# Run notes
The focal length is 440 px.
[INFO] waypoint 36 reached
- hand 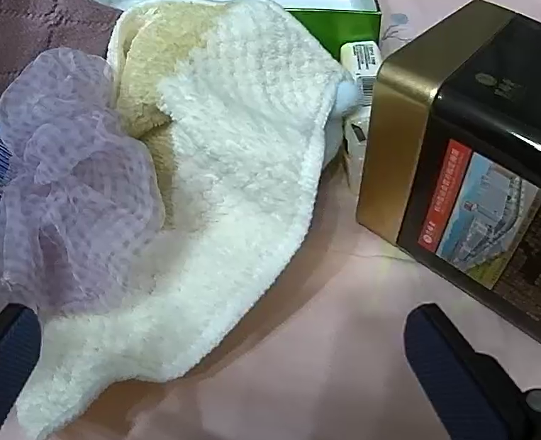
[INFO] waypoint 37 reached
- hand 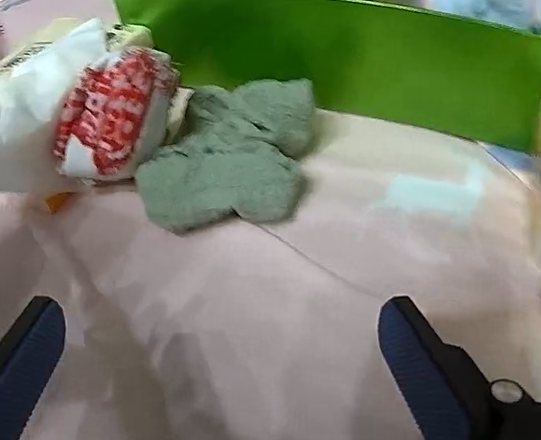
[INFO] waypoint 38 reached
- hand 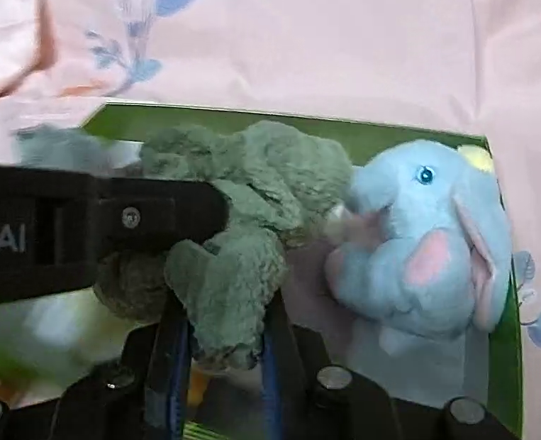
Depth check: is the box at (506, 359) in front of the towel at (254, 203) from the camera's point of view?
no

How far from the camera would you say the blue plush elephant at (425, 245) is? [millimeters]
168 mm

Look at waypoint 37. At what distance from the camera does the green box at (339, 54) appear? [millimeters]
210 mm

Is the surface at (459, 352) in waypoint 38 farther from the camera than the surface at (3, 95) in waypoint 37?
yes

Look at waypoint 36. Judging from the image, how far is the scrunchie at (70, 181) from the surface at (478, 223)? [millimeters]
146 mm

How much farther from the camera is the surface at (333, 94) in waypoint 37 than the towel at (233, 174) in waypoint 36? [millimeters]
88 mm

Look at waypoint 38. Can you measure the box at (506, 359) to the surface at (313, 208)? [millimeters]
104 mm

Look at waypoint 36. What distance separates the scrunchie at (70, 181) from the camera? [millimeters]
129 mm

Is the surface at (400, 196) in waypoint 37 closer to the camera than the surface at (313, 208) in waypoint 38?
no

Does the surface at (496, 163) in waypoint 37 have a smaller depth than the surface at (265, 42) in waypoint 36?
no

